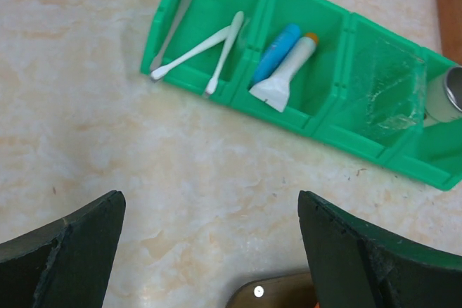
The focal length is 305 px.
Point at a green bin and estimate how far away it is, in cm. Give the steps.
Pixel: (448, 156)
Edges: (311, 138), (359, 14)
Apparent size = sqrt((359 - 311)^2 + (138 - 14)^2) = 133 px
Actual size: about 18.6 cm
Distance from the camera = focal length * actual size / apparent size = 305 * 18.6 / 133 = 42.7 cm
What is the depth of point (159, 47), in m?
0.369
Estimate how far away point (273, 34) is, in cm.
45.7
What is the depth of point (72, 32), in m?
0.395
